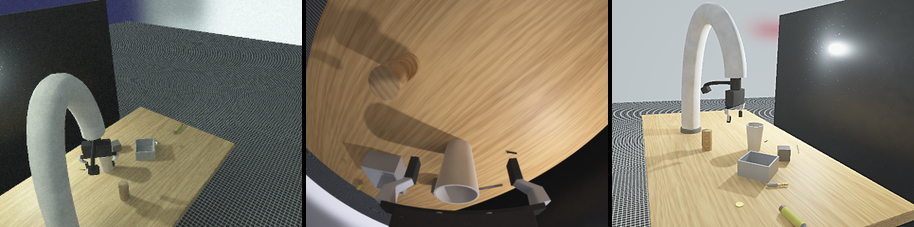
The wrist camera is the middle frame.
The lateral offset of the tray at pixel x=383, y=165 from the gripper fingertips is 16.2 centimeters left.
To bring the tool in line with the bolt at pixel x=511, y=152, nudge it right.
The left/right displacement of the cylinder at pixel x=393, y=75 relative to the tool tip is 6.7 centimeters left.
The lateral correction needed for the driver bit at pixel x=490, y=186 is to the right.
